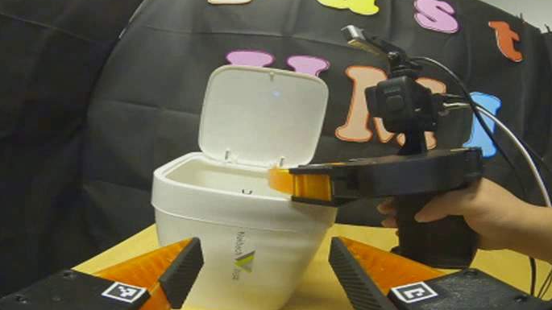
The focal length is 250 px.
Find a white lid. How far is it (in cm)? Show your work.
Position in the image: (264, 107)
Edges: (202, 109), (321, 124)
Size in pixels = √((321 - 202)² + (124 - 109)²) = 120 px
Real size ≈ 20.1 cm
Depth = focal length · real size / size in pixels = 250 · 20.1 / 120 = 41.9 cm
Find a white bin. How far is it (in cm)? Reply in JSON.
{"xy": [260, 232], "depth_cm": 25.3}
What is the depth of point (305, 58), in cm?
75.4
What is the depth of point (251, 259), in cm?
26.7
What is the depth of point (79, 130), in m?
0.80
